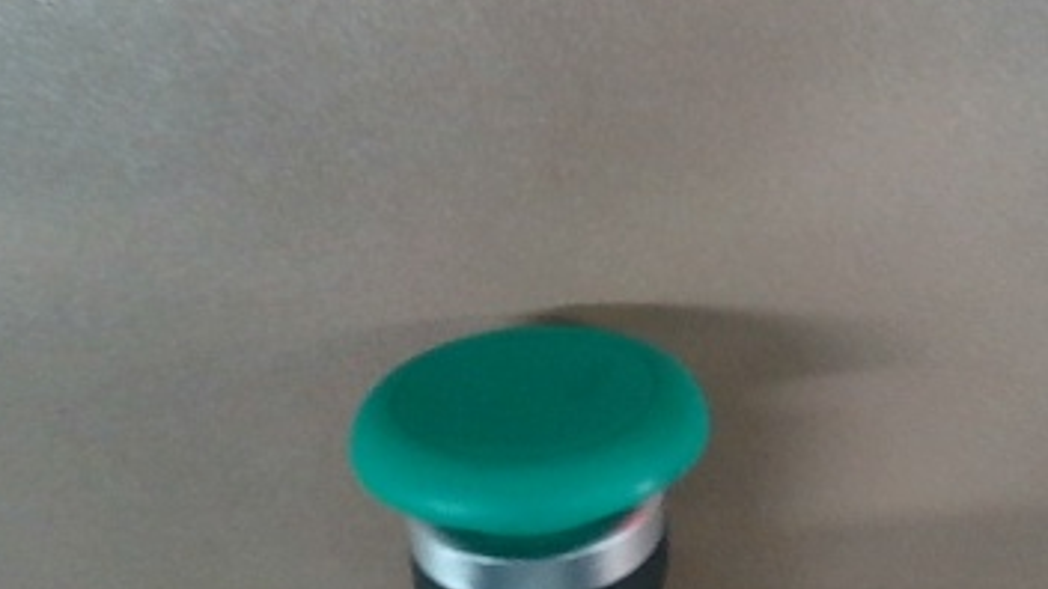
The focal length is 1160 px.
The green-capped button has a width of 1.5 inches.
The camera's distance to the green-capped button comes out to 5.0 inches.
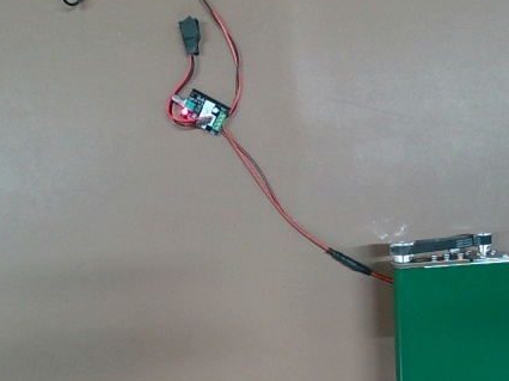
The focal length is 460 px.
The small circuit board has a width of 1.4 inches.
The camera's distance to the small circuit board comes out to 20.7 inches.
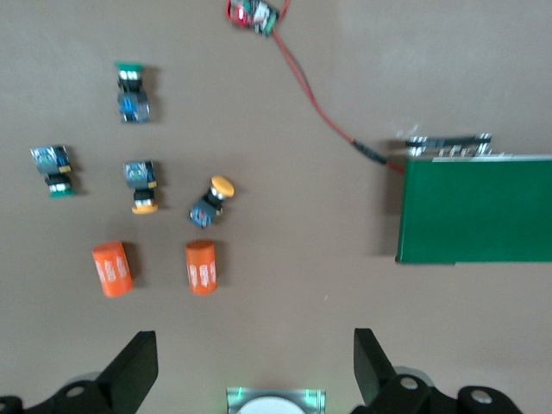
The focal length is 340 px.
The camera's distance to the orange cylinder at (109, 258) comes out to 21.0 inches.
